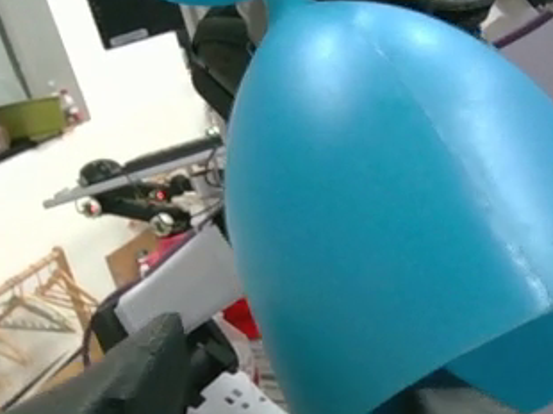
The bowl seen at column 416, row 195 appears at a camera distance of 4.5 inches.
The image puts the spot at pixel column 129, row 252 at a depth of 122.6 inches.
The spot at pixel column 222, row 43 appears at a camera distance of 15.4 inches.
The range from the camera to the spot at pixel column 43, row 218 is 110.2 inches.
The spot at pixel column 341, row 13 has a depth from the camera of 5.9 inches.
